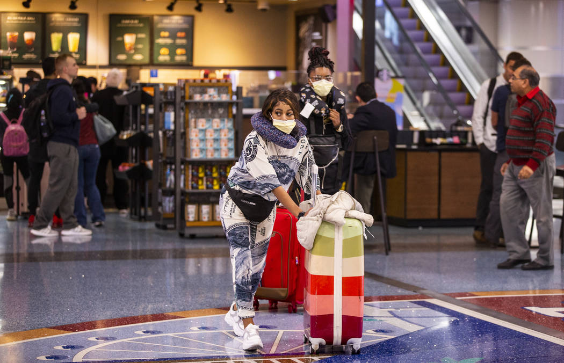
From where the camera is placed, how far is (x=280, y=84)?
21017mm

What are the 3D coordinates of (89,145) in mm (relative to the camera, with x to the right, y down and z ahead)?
(-2133, -402, 16789)

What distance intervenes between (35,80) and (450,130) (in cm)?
527

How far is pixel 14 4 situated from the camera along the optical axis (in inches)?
815

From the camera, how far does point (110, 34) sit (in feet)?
78.3

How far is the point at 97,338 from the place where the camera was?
7.88 m

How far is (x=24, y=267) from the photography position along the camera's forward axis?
12.1 metres

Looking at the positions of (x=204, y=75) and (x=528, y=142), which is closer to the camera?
(x=528, y=142)

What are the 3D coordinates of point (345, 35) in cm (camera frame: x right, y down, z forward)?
(105, -243, 2529)

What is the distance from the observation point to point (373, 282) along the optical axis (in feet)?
36.9

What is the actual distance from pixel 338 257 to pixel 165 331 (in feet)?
4.52

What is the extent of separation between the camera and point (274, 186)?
7.25m

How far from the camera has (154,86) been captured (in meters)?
18.0

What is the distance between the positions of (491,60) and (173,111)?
376 inches

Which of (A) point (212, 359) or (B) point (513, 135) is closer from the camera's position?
(A) point (212, 359)

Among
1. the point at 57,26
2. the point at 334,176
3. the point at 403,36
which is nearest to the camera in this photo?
the point at 334,176

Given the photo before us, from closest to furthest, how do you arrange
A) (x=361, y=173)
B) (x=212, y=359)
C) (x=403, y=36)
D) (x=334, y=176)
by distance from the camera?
(x=212, y=359) → (x=334, y=176) → (x=361, y=173) → (x=403, y=36)

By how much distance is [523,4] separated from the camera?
31465 mm

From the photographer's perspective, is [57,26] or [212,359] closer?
[212,359]

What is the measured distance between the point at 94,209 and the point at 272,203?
10.1 m

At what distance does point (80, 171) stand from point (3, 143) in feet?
4.37

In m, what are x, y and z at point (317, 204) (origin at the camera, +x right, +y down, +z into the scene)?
(0.17, 0.11, 7.43)

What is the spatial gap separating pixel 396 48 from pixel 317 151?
55.0 ft
